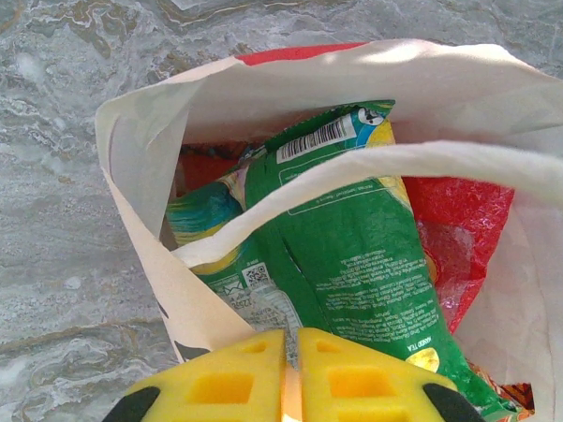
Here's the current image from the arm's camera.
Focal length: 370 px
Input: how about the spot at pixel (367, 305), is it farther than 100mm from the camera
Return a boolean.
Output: true
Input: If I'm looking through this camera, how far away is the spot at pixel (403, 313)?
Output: Maybe 14cm.
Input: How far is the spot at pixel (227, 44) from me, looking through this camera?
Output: Somewhere near 34cm.
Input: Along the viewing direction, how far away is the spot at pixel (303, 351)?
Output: It's about 8cm away.
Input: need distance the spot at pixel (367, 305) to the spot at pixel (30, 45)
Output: It's about 32cm.
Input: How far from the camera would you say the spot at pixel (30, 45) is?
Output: The camera is 28cm from the spot at pixel (30, 45).
